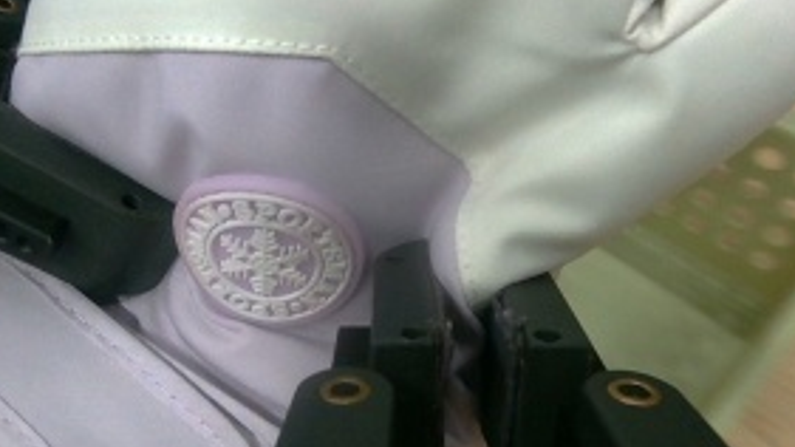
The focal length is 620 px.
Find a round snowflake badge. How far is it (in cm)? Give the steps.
Position in the image: (267, 239)
Endpoints: (182, 250), (360, 250)
Span in the image = 360 − 182 = 178 px
Real span ≈ 2.6 cm
Distance from the camera = focal length × real span / span in the image = 620 × 2.6 / 178 = 9.1 cm
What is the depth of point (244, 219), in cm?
8.7
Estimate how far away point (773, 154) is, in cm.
21.2
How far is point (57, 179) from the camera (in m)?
0.097
